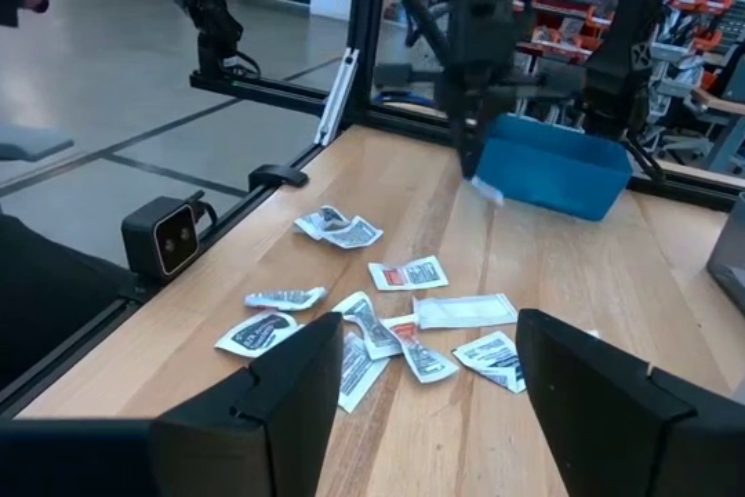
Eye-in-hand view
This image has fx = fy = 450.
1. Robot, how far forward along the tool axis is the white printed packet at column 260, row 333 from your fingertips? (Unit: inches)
around 6.3 in
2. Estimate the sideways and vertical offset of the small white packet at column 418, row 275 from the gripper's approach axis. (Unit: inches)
right by 0.6 in, then down by 4.0 in
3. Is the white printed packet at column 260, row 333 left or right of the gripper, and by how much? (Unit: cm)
left by 9.5 cm
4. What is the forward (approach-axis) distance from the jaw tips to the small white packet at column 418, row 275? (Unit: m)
around 0.256 m
